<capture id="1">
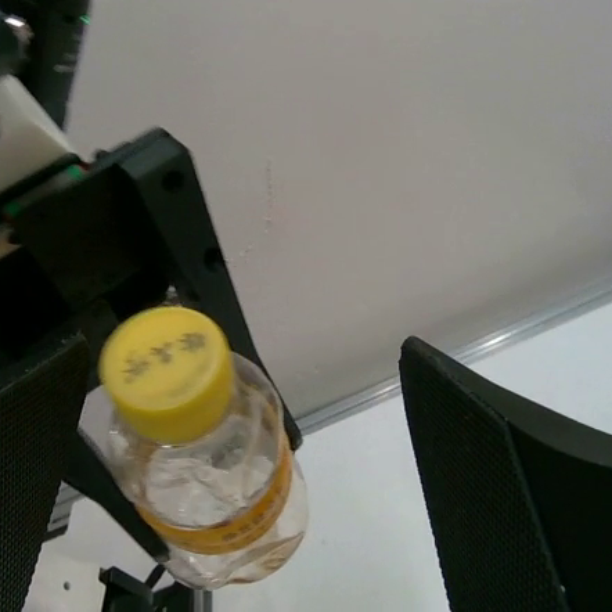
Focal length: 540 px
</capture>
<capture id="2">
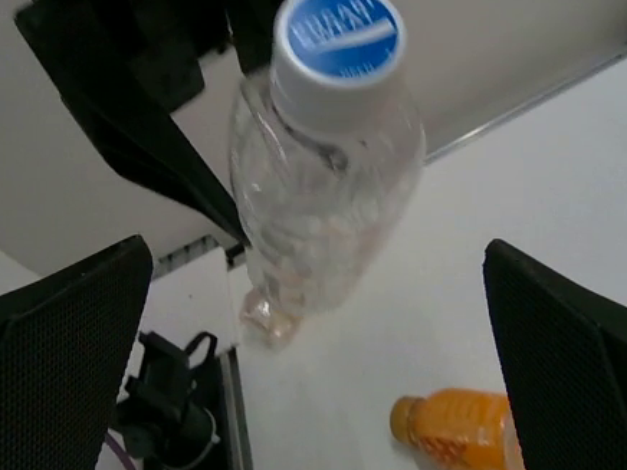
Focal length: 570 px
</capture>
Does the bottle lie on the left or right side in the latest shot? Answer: Right
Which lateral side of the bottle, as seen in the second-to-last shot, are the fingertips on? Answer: Right
